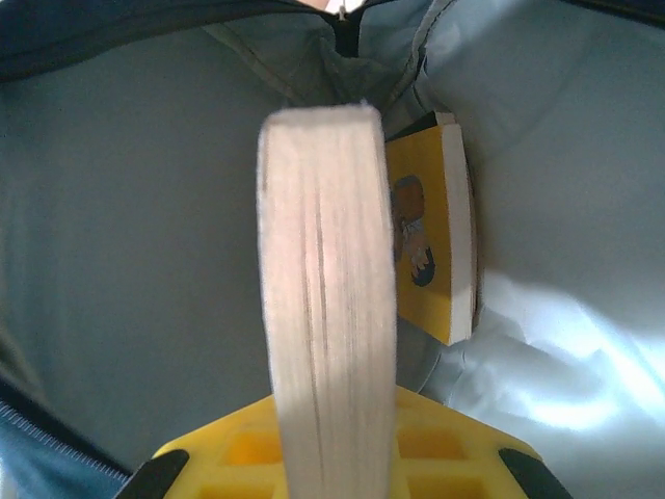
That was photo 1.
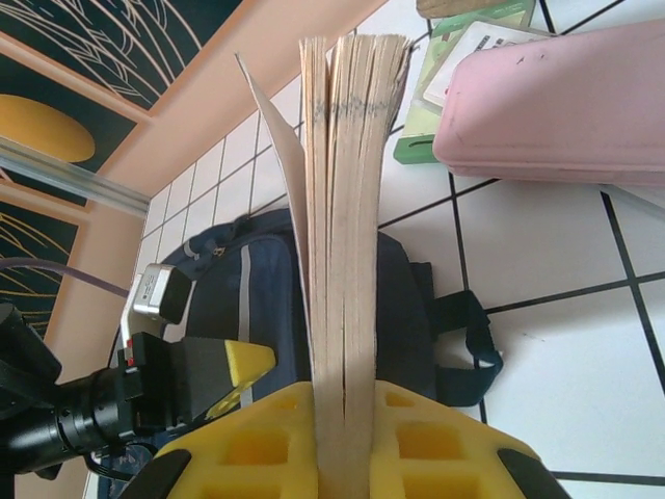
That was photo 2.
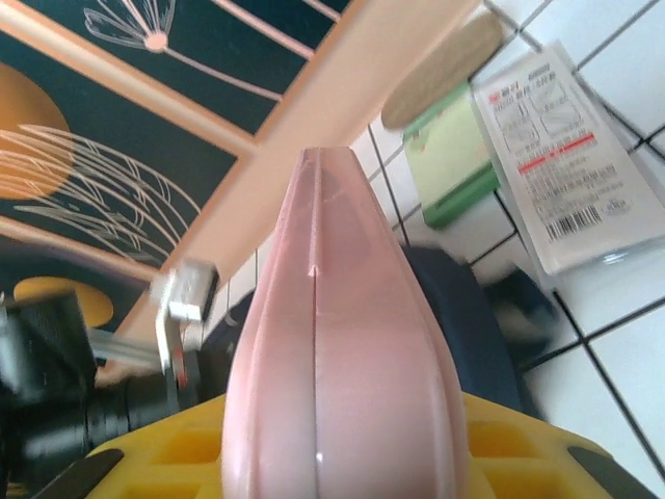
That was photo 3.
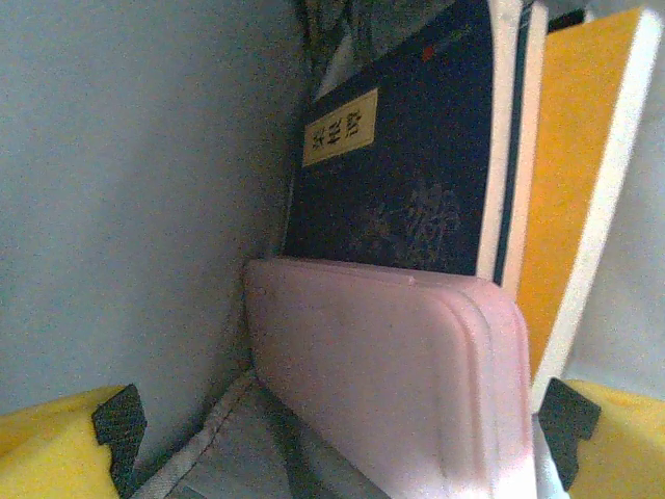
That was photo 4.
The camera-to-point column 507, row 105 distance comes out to 15 cm.
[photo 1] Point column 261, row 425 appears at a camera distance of 7 cm.
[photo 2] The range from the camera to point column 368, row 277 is 6 cm.
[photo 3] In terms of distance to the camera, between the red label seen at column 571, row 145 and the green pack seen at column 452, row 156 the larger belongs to the green pack.
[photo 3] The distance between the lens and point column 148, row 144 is 60 cm.
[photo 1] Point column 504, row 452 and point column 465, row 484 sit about 1 cm from each other.
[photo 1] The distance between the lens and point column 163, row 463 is 6 cm.
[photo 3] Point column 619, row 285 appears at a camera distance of 26 cm.
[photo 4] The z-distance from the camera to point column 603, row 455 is 7 cm.
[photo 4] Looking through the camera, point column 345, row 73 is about 28 cm away.
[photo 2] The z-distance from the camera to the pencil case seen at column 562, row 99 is 24 cm.
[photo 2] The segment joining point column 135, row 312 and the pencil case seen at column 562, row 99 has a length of 33 cm.
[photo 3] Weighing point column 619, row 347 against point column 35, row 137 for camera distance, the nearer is point column 619, row 347.
